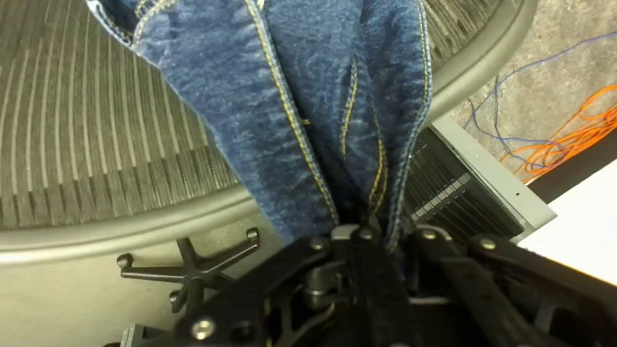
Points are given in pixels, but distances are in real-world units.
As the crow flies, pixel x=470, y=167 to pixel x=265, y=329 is 0.920 metres.
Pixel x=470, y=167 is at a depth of 0.903 metres.
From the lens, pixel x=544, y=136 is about 1.557 metres away.
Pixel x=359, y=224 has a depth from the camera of 0.142 metres.
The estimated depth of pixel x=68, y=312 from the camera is 1.627 metres.
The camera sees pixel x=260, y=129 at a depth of 0.164 metres.
